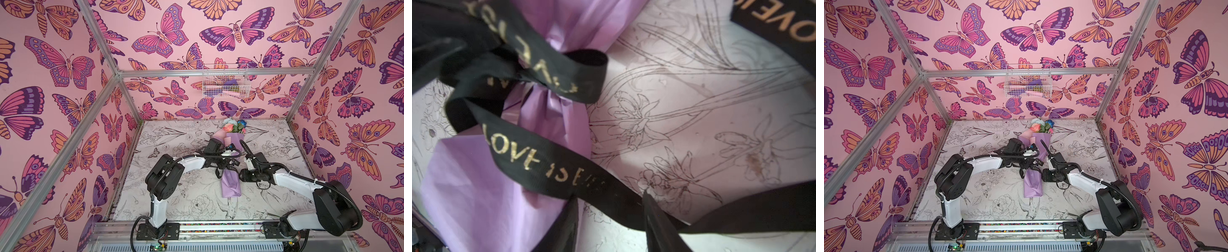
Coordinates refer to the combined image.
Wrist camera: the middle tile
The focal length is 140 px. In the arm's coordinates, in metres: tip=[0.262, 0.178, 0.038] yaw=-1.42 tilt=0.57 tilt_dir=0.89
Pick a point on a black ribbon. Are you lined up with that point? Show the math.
Black ribbon: at (534, 161)
Where the gripper would land: (614, 194)
Offset right in the picture ≈ -0.028 m
Offset up in the picture ≈ 0.033 m
Picture right, in the arm's axes = (cos(yaw), sin(yaw)) = (cos(-1.42), sin(-1.42)) = (0.150, -0.989)
Picture up, in the arm's axes = (-sin(yaw), cos(yaw)) = (0.989, 0.150)
Move = offset right × picture right + offset up × picture up = -0.028 × (0.150, -0.989) + 0.033 × (0.989, 0.150) = (0.028, 0.033) m
New position = tip + move = (0.262, 0.178) + (0.028, 0.033) = (0.290, 0.211) m
Distance to move = √(0.028² + 0.033²) = 0.043 m
Lined up (within 0.02 m)? 0.043 ≥ 0.02, so no
